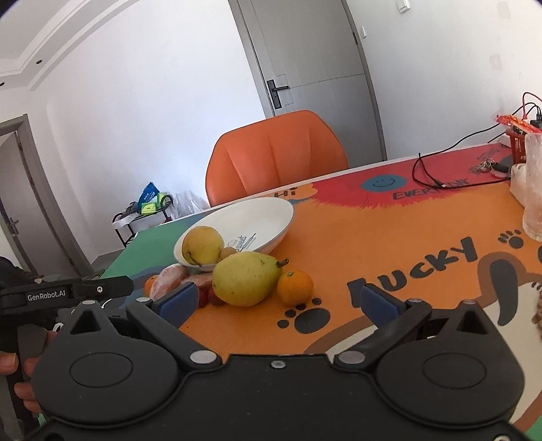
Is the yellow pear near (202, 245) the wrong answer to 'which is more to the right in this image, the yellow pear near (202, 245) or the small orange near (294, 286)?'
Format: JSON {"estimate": "yes"}
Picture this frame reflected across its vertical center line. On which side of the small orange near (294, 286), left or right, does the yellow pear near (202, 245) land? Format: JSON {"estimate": "right"}
